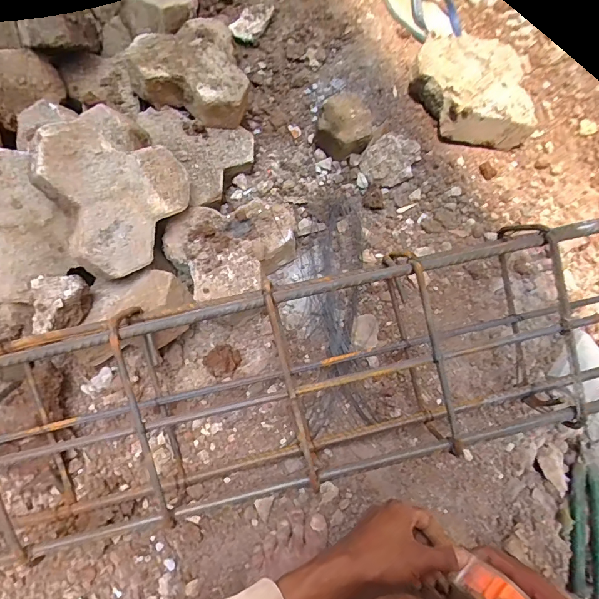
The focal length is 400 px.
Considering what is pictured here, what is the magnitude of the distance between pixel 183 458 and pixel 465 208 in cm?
62.0

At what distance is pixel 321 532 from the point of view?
49.9cm

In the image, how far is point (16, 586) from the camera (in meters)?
0.49

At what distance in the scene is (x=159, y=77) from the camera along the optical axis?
672mm

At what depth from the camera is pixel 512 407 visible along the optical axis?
0.62 meters

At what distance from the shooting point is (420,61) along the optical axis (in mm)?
762

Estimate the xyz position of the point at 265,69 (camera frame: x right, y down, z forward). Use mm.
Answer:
(-70, -465, 818)

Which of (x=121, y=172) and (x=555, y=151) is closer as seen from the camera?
(x=121, y=172)

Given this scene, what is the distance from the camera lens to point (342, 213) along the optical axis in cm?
70.3

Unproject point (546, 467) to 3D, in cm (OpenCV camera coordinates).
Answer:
(36.9, 25.2, 60.6)

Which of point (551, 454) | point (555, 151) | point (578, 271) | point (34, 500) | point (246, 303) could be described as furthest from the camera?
point (555, 151)

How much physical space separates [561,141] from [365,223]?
503 millimetres

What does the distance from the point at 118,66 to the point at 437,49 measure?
0.58 metres

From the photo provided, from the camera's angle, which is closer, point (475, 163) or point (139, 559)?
point (139, 559)

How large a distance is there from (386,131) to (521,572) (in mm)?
682

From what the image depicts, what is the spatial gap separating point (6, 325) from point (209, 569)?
0.41m

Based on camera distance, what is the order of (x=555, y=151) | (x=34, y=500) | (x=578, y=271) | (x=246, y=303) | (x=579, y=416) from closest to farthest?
(x=246, y=303)
(x=579, y=416)
(x=34, y=500)
(x=578, y=271)
(x=555, y=151)

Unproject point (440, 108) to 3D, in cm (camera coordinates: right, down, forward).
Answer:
(26.8, -36.2, 76.7)

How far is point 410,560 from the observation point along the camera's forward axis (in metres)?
0.36

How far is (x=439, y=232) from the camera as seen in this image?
0.71 metres

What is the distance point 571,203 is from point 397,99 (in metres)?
0.40

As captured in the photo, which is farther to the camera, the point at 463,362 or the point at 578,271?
the point at 578,271

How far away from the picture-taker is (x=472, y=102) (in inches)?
28.82
